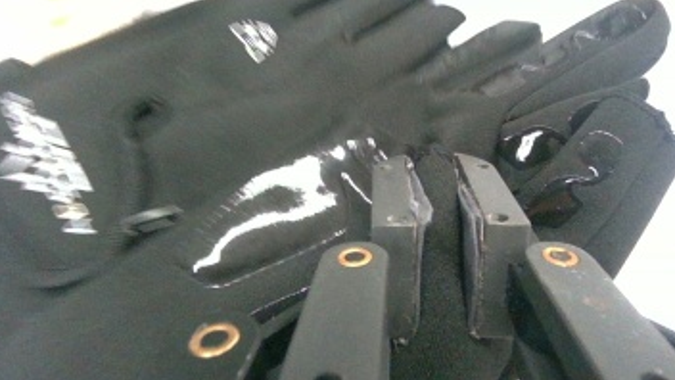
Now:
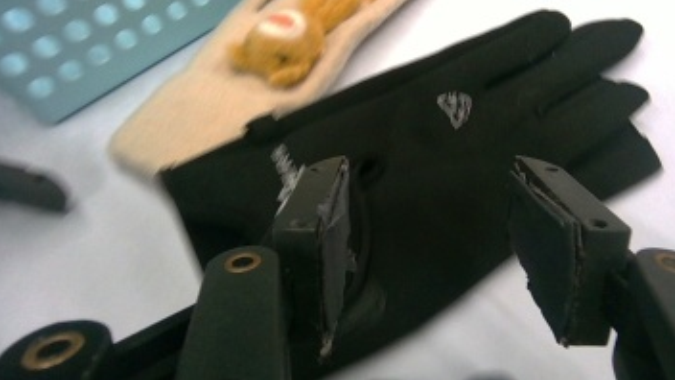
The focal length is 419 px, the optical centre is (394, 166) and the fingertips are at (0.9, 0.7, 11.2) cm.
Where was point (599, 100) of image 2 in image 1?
[416, 24]
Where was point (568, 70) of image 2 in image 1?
out of view
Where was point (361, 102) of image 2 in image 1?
[143, 40]
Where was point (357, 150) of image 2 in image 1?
[134, 93]
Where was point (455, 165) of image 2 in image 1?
[250, 100]
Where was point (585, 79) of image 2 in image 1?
[404, 3]
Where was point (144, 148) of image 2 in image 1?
out of view
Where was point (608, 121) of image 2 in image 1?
[423, 43]
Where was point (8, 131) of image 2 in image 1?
out of view
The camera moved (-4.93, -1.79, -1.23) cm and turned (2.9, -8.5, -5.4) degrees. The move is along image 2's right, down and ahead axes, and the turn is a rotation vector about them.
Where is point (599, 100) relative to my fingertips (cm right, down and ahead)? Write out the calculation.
Same point in image 1: (416, 24)
Lens distortion: small
Without the rotation = (416, 24) rotated by (-2.9, 8.5, 5.4) degrees = (491, 50)
Shift in x = 491 - 599 = -108 px
Pixels from centre = 491 - 394 = 97 px
Depth = (focal length * move right - pixels from centre * move ahead) / shift = (419 * (-4.93) - 97 * (-1.23)) / (-108) = (-2065.67 - (-119.31)) / (-108) = -1946.36 / (-108) = 18.0 cm
Right of the camera = (x - centre x) * depth / focal length = (599 - 394) * 18.0 / 419 = 8.8 cm
Down from the camera = (y - centre y) * depth / focal length = (100 - 166) * 18.0 / 419 = -2.8 cm
From the fingertips = (right, down, depth) - fingertips = (8.8, -2.8, 18.0) - (0.9, 0.7, 11.2) = (7.9, -3.5, 6.8) cm
Between the fingers? no
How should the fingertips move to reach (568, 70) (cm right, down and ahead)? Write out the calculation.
Same point in image 1: out of view, so can't triangulate
Depth ~ 18.4 cm
Right of the camera = (x - centre x) * depth / focal length = (568 - 394) * 18.4 / 419 = 7.6 cm
Down from the camera = (y - centre y) * depth / focal length = (70 - 166) * 18.4 / 419 = -4.2 cm
From the fingertips = (right, down, depth) - fingertips = (7.6, -4.2, 18.4) - (0.9, 0.7, 11.2) = (6.7, -4.9, 7.2) cm
Between the fingers? no
